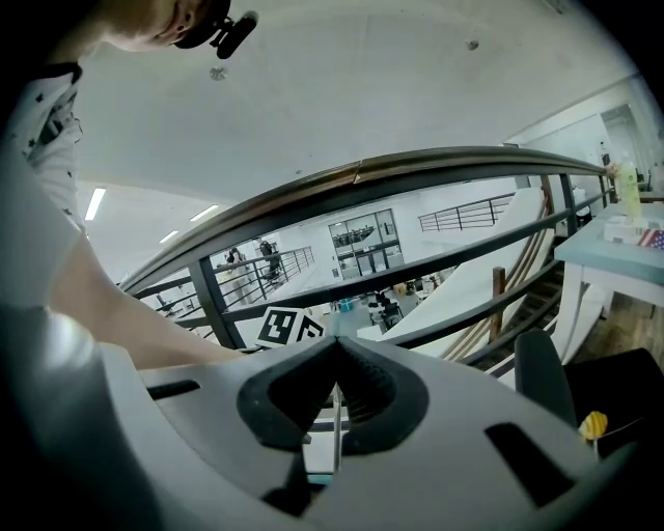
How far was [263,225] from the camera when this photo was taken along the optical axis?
0.303m

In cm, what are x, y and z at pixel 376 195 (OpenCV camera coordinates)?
(7.8, -12.7, 28.8)

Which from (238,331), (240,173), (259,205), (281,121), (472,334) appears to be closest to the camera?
(259,205)

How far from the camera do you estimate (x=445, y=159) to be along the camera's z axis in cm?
25.5

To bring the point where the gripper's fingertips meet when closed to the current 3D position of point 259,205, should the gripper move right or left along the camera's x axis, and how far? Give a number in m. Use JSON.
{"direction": "left", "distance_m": 0.147}

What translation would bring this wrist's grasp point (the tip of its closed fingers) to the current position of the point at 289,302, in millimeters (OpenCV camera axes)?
(-97, 40, 232)

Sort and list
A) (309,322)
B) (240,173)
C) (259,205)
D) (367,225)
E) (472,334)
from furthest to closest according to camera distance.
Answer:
(367,225), (240,173), (472,334), (259,205), (309,322)

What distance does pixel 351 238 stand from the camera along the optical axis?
23.718ft

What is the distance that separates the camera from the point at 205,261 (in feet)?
1.129

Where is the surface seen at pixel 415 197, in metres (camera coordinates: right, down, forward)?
(3.651, -2.919, 6.504)

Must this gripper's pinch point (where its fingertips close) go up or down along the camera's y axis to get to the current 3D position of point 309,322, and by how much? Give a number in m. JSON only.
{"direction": "down", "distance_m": 0.039}

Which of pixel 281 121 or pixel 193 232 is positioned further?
pixel 281 121

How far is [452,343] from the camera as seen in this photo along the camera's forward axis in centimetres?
178.7

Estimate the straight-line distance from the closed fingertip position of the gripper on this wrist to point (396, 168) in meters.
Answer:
0.307

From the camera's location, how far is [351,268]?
746.4 cm

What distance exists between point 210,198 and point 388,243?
677.4cm

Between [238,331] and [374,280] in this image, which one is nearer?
[374,280]

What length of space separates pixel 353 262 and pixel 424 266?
7.141 meters

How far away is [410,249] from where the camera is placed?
6.854 metres

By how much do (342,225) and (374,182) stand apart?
23.121ft

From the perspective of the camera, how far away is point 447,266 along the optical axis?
30.8cm

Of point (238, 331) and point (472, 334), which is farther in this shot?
point (472, 334)

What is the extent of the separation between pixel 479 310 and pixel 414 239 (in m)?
7.294

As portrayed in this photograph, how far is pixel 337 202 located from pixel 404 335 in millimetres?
357

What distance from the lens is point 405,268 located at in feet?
1.039

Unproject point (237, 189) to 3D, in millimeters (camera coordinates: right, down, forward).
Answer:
(-2012, -1456, 2720)

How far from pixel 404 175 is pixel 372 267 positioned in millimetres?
7327
